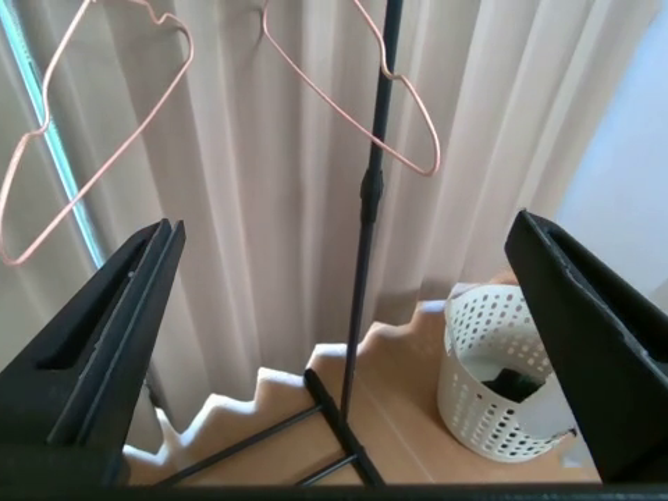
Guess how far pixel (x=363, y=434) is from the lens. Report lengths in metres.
about 1.249 metres
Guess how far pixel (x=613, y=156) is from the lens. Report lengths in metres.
about 1.365 metres
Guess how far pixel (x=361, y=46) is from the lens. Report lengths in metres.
about 0.819 metres
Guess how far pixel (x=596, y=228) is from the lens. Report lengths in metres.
about 1.485 metres
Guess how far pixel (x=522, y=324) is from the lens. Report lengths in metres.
about 1.328 metres
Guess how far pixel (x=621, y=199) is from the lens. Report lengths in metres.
about 1.387 metres
